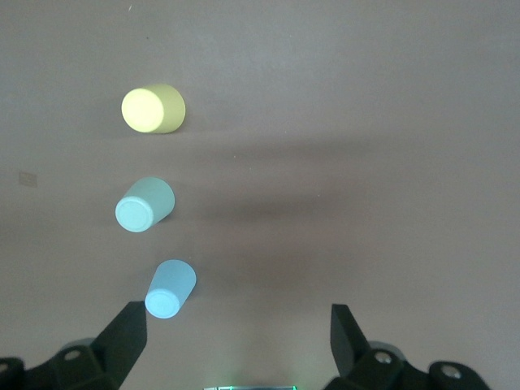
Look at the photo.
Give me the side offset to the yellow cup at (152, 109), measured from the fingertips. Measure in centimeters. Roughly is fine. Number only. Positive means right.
-13
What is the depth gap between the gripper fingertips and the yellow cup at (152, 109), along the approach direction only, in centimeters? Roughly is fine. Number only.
27
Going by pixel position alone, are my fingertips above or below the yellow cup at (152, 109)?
below
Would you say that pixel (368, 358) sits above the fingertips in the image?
no
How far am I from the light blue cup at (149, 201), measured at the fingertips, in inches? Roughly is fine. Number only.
13
